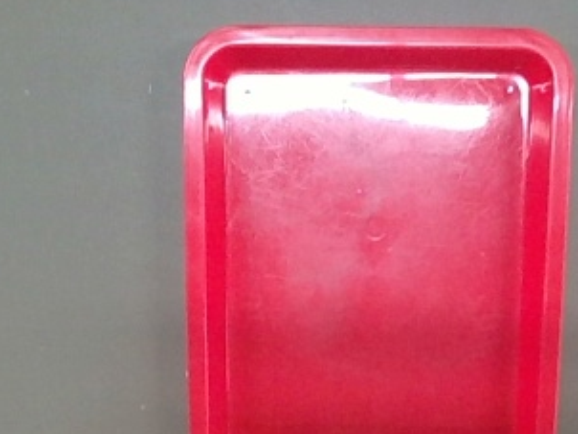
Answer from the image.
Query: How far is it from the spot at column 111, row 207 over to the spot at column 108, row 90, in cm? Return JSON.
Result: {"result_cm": 8.4}
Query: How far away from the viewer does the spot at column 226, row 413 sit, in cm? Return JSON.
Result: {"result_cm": 55.5}
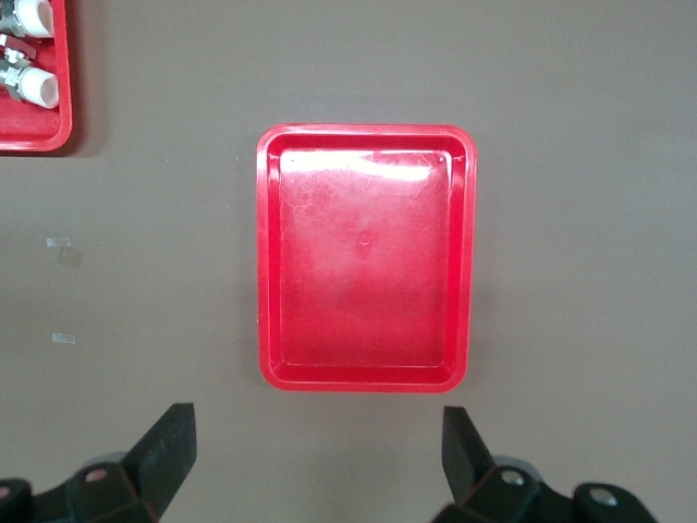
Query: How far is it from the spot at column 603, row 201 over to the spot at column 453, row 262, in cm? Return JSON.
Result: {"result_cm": 20.7}
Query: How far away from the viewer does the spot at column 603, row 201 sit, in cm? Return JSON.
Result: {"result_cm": 53.3}
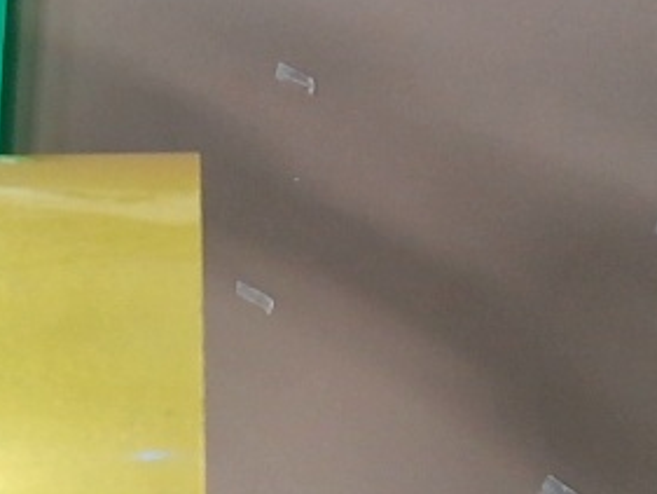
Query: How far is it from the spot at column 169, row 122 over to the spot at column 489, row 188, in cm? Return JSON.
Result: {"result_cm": 22.4}
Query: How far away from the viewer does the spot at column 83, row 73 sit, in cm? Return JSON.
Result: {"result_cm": 60.8}
